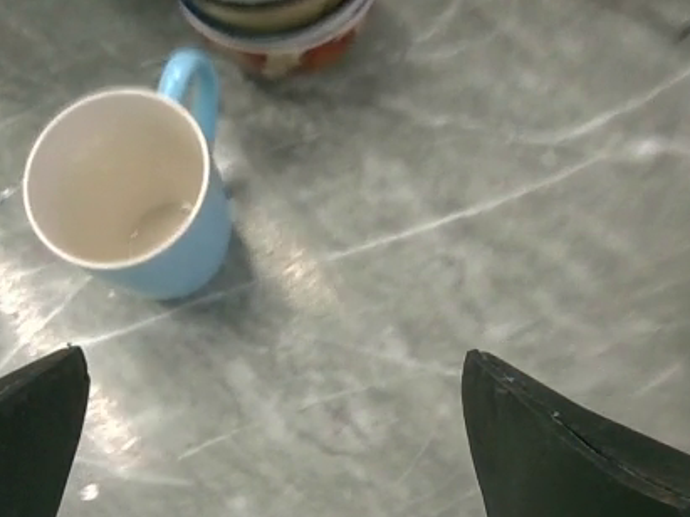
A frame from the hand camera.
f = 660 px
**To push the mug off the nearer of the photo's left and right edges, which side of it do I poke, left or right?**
Right

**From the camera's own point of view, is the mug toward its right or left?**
Left

